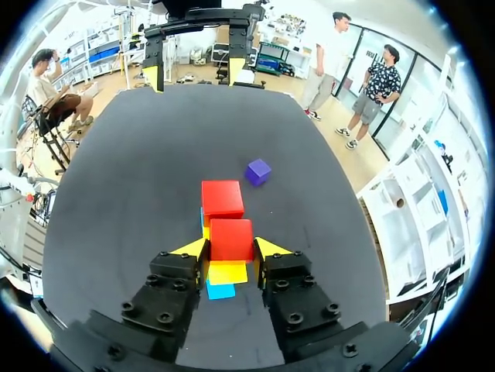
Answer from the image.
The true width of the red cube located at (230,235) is 3 cm.
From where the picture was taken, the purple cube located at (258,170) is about 26 cm away.
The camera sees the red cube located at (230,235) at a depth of 10 cm.
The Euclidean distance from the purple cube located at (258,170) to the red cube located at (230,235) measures 18 cm.
